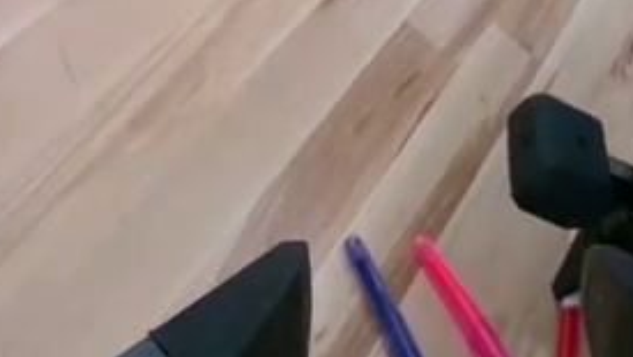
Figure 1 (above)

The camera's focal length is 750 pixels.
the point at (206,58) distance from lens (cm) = 38.8
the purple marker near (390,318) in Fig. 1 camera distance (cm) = 36.4
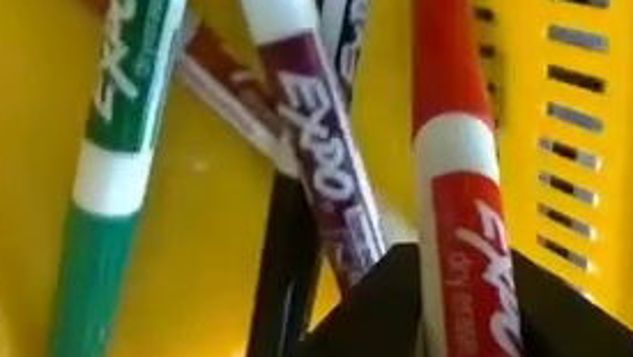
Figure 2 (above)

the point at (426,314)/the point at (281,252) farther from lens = point at (281,252)
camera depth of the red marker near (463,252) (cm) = 8.7
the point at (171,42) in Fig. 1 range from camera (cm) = 38.4
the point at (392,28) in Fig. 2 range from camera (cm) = 14.5
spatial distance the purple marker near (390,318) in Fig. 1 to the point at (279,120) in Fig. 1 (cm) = 11.5
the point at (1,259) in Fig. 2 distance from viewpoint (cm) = 13.6
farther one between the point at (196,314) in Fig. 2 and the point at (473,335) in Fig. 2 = point at (196,314) in Fig. 2
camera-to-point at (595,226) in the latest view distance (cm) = 12.8
